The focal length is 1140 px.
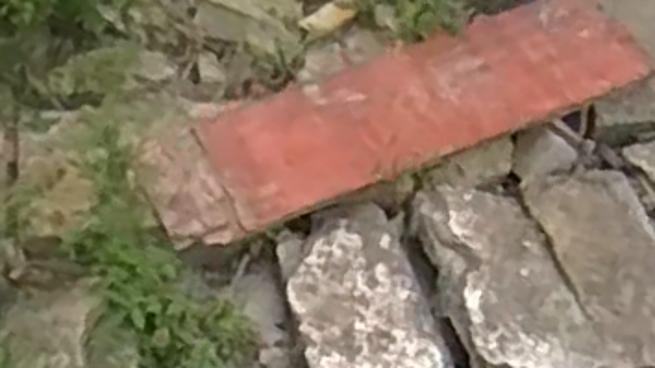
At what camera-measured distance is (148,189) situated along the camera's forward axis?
5.595 ft

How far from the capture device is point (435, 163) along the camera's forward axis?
1728mm

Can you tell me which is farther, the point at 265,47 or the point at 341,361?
the point at 265,47

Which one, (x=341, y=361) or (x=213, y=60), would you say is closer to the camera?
(x=341, y=361)

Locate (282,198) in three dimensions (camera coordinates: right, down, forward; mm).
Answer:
(-66, 22, 1694)

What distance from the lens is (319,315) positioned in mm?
1584

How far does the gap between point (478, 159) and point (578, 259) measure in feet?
0.77

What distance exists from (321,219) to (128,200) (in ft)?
0.96

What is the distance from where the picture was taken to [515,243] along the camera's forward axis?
1689 mm

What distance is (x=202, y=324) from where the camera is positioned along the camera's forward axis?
5.197 feet

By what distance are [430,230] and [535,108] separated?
0.896ft

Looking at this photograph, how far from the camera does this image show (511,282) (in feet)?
5.31

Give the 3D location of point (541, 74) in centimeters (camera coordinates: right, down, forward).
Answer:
(34.5, -17.6, 182.7)

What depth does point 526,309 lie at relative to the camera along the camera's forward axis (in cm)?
157.3

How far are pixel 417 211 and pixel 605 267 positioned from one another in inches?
11.56

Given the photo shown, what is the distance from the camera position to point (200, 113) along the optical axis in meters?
1.83

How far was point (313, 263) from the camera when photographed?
5.461 feet

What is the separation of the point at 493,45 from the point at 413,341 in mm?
565

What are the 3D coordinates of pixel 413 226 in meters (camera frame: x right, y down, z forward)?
(0.132, 0.065, 1.732)

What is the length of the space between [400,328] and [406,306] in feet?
0.13
